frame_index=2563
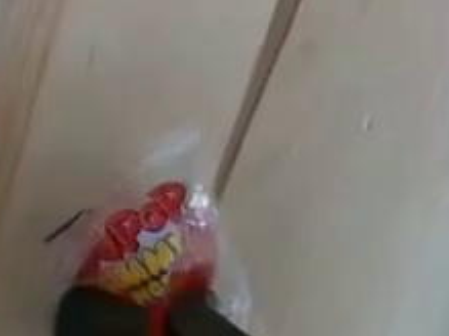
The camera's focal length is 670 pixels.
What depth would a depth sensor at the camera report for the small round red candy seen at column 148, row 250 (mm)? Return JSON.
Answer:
{"value_mm": 102}
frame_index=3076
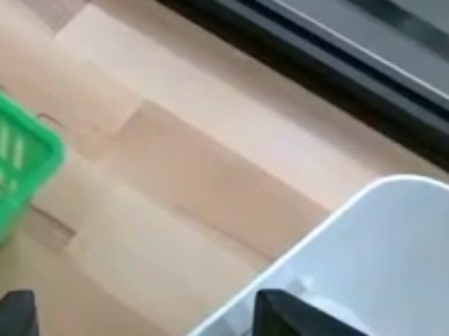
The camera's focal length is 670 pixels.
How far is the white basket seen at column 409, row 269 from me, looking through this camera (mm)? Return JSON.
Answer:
{"value_mm": 236}
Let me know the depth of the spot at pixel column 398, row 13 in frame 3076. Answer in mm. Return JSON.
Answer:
{"value_mm": 1667}
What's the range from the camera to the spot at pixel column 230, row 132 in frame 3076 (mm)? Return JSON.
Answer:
{"value_mm": 307}
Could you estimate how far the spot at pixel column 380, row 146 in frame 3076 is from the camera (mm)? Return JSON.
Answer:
{"value_mm": 323}
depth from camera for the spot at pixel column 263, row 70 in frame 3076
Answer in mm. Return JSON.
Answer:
{"value_mm": 330}
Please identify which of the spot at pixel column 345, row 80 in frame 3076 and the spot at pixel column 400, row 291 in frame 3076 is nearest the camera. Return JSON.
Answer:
{"value": "spot at pixel column 400, row 291 in frame 3076"}
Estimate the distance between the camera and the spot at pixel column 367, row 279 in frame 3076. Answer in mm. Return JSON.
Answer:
{"value_mm": 255}
